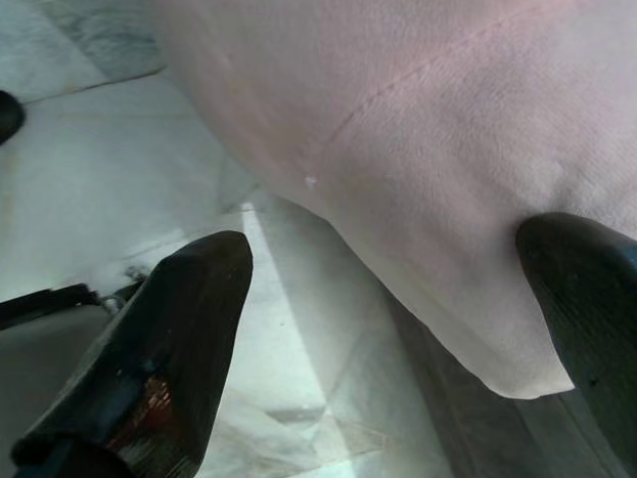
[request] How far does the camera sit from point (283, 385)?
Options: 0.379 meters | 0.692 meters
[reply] 0.692 meters
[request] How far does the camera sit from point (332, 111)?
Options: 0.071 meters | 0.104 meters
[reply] 0.104 meters
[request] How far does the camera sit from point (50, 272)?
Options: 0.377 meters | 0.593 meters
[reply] 0.593 meters
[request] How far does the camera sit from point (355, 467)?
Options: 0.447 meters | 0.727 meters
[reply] 0.727 meters
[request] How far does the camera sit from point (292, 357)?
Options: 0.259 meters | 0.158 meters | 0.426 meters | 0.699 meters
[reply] 0.699 meters
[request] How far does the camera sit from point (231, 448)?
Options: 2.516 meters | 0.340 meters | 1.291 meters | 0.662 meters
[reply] 0.662 meters
